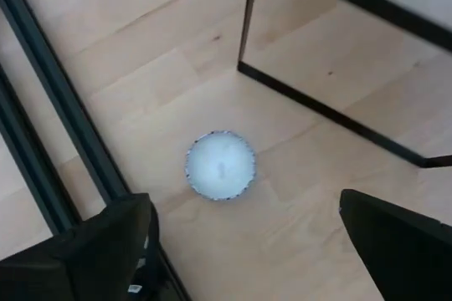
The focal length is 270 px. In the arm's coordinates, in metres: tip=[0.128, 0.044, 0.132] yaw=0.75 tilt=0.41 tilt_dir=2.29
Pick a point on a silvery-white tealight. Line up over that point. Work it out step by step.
Silvery-white tealight: pixel (219, 165)
Where the gripper would land: (229, 185)
Offset right in the picture ≈ -0.008 m
Offset up in the picture ≈ 0.017 m
Picture right, in the arm's axes = (cos(yaw), sin(yaw)) = (cos(0.75), sin(0.75)) = (0.732, 0.682)
Picture up, in the arm's axes = (-sin(yaw), cos(yaw)) = (-0.682, 0.732)
Move = offset right × picture right + offset up × picture up = -0.008 × (0.732, 0.682) + 0.017 × (-0.682, 0.732) = (-0.017, 0.007) m
Goal = tip + move = (0.128, 0.044) + (-0.017, 0.007) = (0.111, 0.051) m
Length of the move = √((-0.017)² + 0.007²) = 0.018 m
Lined up to begin with (within 0.02 m)? 0.018 < 0.02, so yes
